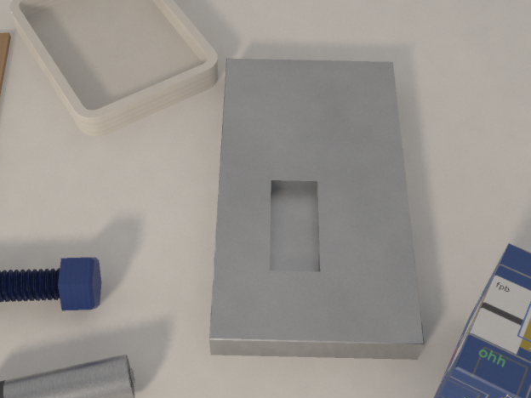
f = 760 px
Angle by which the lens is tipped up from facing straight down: 35 degrees
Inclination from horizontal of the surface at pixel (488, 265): 0 degrees
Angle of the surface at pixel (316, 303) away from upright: 90 degrees
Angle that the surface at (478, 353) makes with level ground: 0 degrees
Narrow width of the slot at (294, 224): 2.4 cm
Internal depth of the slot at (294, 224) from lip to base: 0.8 cm
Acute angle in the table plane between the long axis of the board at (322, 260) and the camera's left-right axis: 89 degrees
